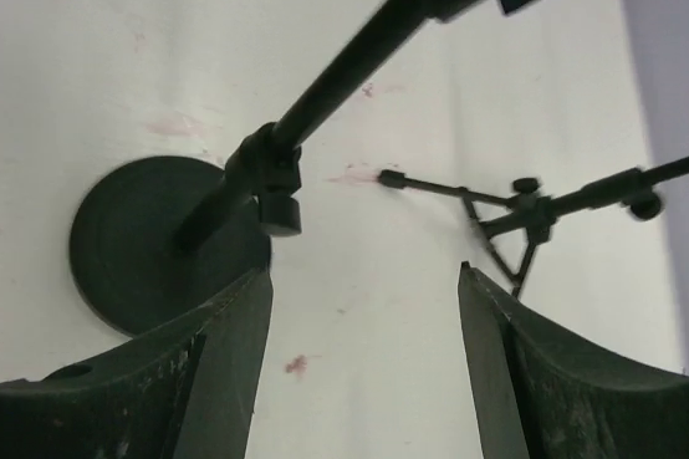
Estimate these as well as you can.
Is the gripper located right or left of the tripod stand seen at x=535, y=213 in the camera view?
left
moving the round-base stand seen at x=134, y=280 right: does that increase its distance from the gripper? Yes or no?
no
would the gripper's fingertips end up beyond the tripod stand seen at x=535, y=213 after going 9.7 cm forward? Yes or no?
no
